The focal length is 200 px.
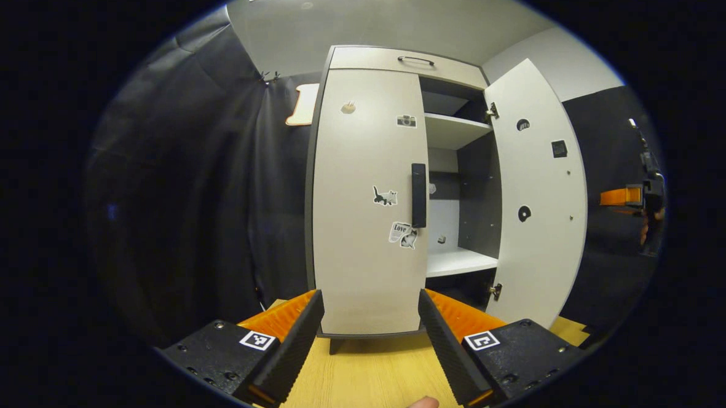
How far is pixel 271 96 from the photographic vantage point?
2.701 feet

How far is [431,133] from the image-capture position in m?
0.547

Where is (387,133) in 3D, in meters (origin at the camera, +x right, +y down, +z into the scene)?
(0.052, -0.175, 0.402)

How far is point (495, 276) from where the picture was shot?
43.6 centimetres

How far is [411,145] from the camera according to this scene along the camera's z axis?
0.402 metres

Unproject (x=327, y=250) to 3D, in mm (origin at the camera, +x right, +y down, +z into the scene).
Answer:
(-73, 108, 389)

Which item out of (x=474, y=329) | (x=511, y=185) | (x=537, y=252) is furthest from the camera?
(x=511, y=185)

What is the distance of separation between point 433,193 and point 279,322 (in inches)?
27.94

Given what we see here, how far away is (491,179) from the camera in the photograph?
1.612 feet

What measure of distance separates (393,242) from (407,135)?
26.5 centimetres

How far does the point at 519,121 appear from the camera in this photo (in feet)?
1.073

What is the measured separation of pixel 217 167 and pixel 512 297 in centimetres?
104.0

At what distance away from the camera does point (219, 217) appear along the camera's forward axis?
592 millimetres

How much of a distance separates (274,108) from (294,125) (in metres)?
0.190

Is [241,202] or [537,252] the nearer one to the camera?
[537,252]

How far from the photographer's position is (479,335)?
2.34 inches

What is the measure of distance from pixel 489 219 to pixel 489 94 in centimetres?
44.6

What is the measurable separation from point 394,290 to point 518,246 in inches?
12.94

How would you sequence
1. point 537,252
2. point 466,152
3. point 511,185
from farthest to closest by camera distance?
point 466,152 > point 511,185 > point 537,252

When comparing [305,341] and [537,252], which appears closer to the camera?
[305,341]

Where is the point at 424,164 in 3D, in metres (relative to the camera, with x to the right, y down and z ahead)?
(0.120, -0.087, 0.364)

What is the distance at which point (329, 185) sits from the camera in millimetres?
391

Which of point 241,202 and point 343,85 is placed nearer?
point 343,85
